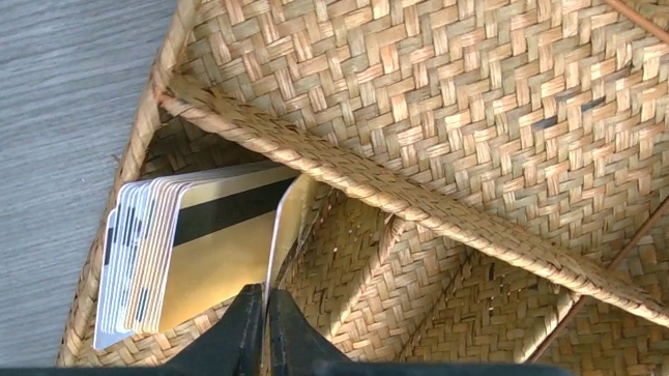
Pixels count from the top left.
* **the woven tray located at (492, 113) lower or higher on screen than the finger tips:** Higher.
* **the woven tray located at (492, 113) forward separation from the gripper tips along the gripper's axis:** 0.086 metres.
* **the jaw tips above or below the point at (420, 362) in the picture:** Above.
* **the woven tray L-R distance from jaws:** 0.101 metres to the right.
